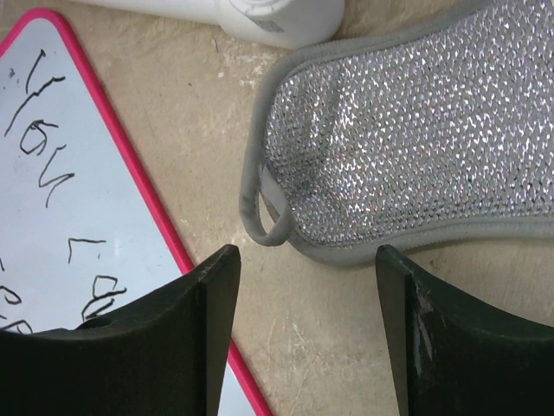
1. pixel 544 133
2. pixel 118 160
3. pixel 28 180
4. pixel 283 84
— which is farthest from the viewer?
pixel 28 180

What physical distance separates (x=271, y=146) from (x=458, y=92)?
0.082 metres

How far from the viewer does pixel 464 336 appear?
0.063m

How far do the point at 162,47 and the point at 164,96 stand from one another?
2.5 cm

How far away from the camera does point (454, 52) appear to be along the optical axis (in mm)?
140

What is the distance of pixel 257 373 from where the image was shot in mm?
195

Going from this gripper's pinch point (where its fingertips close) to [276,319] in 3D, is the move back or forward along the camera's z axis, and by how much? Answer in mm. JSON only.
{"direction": "forward", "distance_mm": 40}

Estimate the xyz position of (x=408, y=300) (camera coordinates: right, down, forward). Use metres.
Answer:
(0.035, 0.025, 0.098)

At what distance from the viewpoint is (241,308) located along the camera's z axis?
195 millimetres

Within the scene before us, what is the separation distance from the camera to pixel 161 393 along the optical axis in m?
0.070

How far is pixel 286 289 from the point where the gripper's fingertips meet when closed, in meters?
0.038

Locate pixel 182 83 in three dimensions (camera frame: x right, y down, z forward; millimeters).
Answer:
(-48, -64, 199)

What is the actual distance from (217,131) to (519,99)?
13.4cm

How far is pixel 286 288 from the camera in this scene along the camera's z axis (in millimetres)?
183

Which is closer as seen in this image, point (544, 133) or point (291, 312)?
point (544, 133)

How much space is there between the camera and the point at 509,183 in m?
0.135

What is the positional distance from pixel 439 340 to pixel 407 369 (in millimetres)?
28

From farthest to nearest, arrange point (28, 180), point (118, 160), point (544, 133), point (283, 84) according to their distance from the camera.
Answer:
1. point (28, 180)
2. point (118, 160)
3. point (283, 84)
4. point (544, 133)

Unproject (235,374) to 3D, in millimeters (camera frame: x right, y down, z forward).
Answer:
(-21, 87, 196)

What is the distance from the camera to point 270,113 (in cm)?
17.2

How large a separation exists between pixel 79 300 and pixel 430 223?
214 mm

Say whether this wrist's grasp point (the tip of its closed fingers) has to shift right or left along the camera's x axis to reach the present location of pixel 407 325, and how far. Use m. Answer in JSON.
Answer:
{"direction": "right", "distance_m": 0.024}

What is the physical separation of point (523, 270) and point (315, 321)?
0.303 feet

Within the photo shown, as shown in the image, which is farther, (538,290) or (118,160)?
(118,160)

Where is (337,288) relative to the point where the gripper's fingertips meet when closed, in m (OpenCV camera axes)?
(0.016, 0.009, 0.024)

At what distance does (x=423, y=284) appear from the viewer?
0.096 metres

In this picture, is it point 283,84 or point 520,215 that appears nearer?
point 520,215
